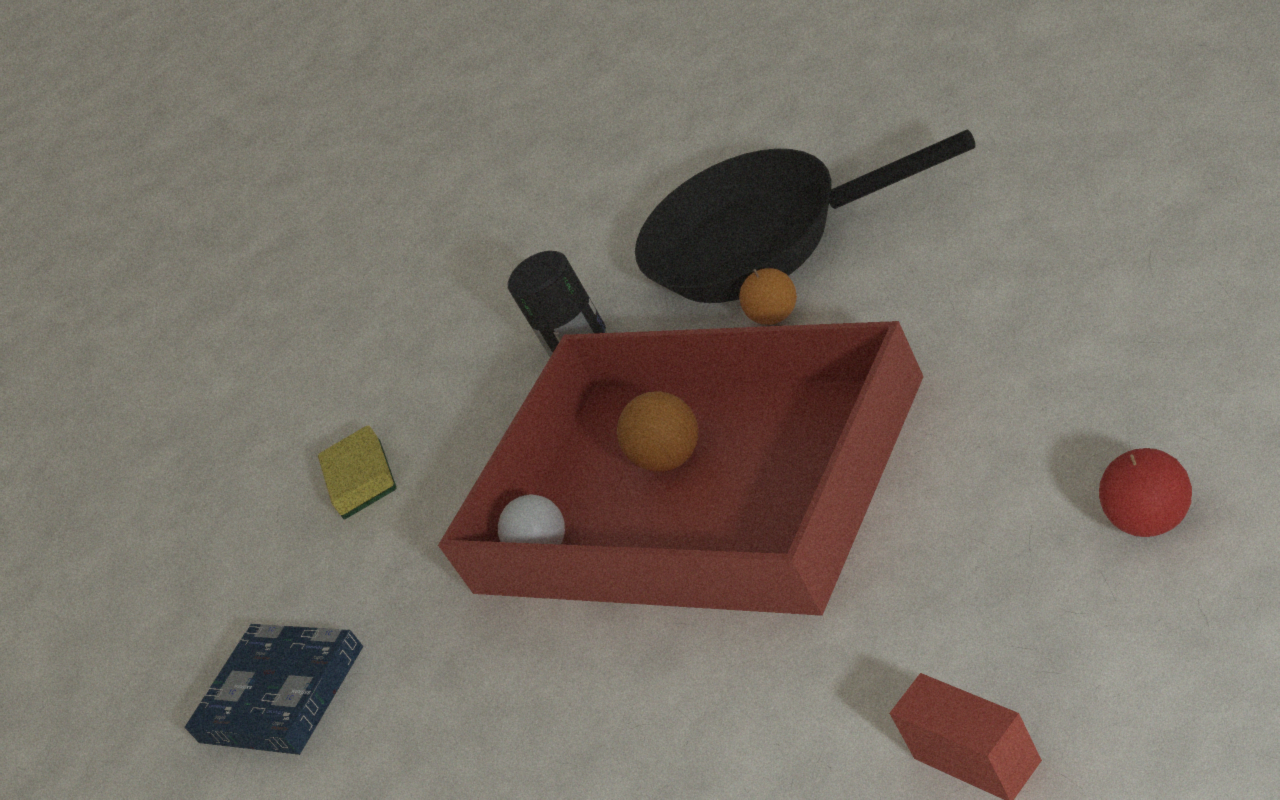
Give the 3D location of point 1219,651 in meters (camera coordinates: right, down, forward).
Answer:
(0.447, 0.194, 1.394)

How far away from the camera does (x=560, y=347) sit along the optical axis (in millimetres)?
1942

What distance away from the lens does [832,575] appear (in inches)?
63.58

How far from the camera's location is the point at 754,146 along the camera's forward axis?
221.8cm

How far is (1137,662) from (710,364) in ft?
2.00

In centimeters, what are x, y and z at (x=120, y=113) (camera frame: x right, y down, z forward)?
(-91.9, -50.7, 320.1)

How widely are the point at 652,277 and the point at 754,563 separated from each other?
0.53 m

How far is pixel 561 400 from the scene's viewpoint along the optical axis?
194.0 centimetres

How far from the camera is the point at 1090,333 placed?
5.634 feet

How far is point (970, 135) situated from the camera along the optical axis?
1920mm

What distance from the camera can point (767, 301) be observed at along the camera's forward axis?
1.90 metres

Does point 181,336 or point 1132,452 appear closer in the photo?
point 1132,452

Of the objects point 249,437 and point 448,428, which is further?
point 249,437

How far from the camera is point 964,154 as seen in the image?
79.43 inches

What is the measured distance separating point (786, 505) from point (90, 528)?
96.4 centimetres

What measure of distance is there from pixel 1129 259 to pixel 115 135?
6.473ft

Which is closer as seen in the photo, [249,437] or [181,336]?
[249,437]
